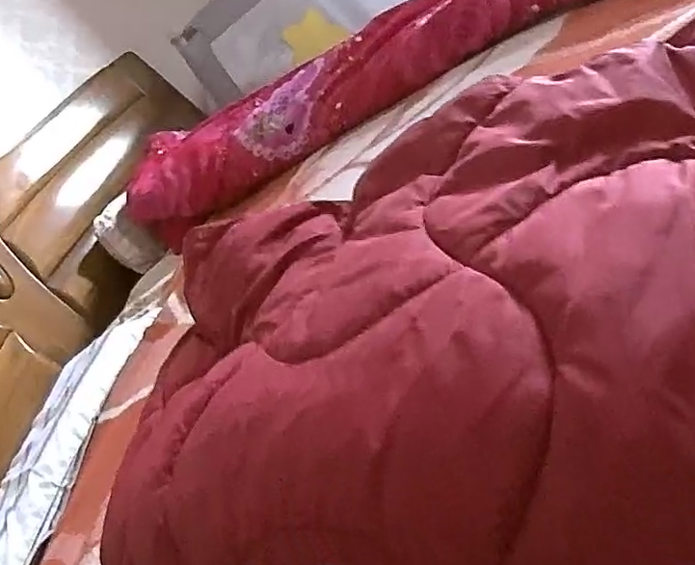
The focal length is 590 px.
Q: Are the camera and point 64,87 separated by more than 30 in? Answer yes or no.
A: Yes
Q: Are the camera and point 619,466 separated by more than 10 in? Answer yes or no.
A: No
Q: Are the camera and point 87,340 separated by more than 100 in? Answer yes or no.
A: No
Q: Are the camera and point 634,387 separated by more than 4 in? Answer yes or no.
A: Yes
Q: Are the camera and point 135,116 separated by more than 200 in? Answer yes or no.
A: No
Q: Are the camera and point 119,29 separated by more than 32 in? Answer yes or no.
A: Yes
